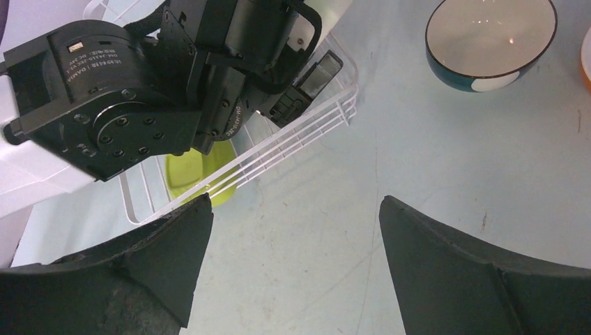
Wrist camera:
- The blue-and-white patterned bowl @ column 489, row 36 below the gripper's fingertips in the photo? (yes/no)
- no
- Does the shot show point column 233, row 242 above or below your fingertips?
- below
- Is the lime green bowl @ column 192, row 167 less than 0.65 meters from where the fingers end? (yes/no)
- yes
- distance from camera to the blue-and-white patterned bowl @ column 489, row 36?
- 0.336 meters
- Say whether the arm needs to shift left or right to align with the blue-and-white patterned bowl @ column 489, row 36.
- right
